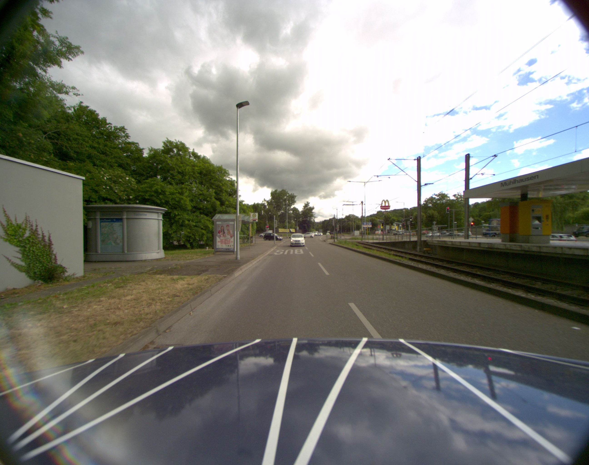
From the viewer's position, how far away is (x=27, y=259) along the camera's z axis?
563 centimetres

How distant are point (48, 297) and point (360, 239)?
1495 inches

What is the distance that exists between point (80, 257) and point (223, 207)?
13.6 meters

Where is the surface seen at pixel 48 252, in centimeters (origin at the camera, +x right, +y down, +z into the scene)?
(-733, 53, 613)

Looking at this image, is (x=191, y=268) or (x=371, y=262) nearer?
(x=191, y=268)

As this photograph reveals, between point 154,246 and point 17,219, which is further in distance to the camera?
point 154,246

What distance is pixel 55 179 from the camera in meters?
6.34

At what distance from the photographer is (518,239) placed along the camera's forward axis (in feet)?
33.1

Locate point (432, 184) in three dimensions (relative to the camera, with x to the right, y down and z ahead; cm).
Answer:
(1045, -384, 1580)

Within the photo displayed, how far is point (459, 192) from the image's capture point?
77.4 metres

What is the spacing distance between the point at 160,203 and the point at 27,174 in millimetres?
11862

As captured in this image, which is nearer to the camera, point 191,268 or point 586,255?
point 586,255

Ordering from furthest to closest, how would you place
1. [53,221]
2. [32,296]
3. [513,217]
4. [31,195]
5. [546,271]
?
[513,217]
[546,271]
[53,221]
[31,195]
[32,296]

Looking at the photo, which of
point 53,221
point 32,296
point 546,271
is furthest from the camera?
point 546,271

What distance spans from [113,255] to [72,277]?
409cm

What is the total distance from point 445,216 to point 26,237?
9464 centimetres

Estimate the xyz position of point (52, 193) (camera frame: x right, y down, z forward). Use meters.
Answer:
(-7.36, -1.26, 6.25)

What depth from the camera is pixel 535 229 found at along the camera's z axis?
9192 millimetres

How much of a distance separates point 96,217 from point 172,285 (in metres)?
8.04

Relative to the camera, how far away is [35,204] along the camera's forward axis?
19.2ft

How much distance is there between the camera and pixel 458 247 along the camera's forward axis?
1093cm

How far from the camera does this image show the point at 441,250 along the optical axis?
521 inches

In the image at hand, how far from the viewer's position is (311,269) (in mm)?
9317
